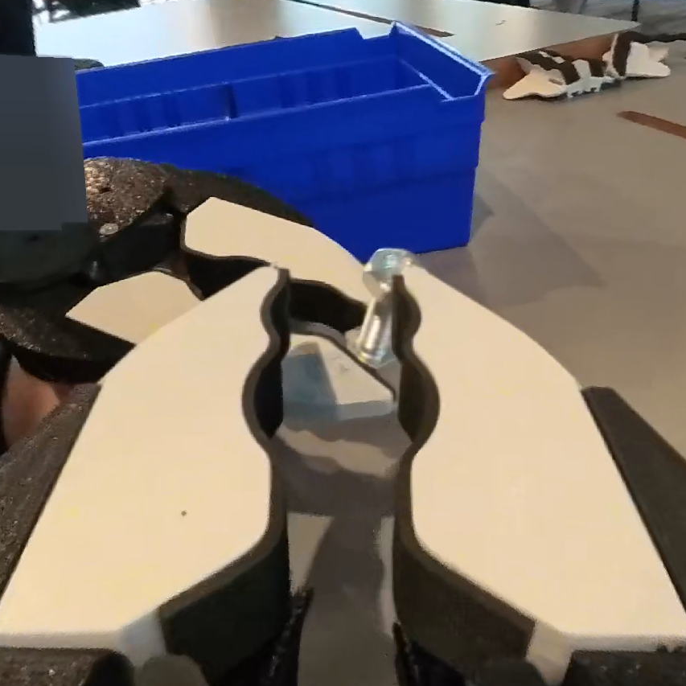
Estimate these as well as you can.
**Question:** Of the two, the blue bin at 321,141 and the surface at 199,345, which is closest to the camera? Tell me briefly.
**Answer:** The surface at 199,345 is the nearer one.

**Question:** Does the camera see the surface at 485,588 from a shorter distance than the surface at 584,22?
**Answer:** Yes.

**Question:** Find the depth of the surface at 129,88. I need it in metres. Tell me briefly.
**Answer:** Somewhere near 0.485 m.

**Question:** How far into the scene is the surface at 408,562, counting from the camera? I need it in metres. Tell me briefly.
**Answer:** About 0.071 m.

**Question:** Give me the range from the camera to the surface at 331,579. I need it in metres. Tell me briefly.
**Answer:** About 0.219 m.

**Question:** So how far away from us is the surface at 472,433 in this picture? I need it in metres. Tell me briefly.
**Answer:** That's 0.085 m.

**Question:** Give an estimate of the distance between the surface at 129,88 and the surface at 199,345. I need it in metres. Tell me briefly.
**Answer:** approx 0.451 m

